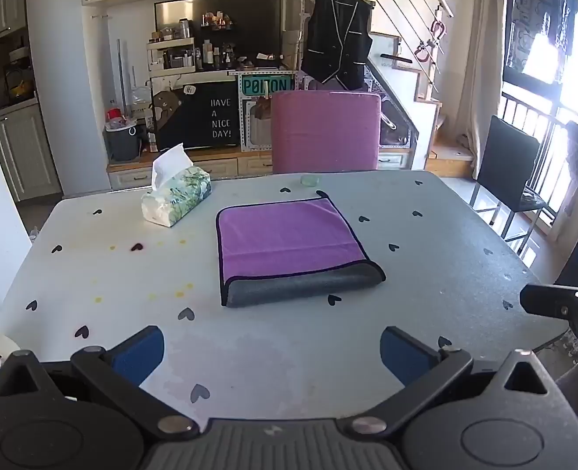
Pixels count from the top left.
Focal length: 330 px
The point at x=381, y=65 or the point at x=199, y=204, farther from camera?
The point at x=381, y=65.
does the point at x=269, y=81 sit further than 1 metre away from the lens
Yes.
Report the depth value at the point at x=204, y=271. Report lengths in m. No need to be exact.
Approximately 0.6 metres.
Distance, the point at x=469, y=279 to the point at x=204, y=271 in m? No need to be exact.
Approximately 0.6 metres.
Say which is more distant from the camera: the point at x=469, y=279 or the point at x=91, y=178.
The point at x=91, y=178.
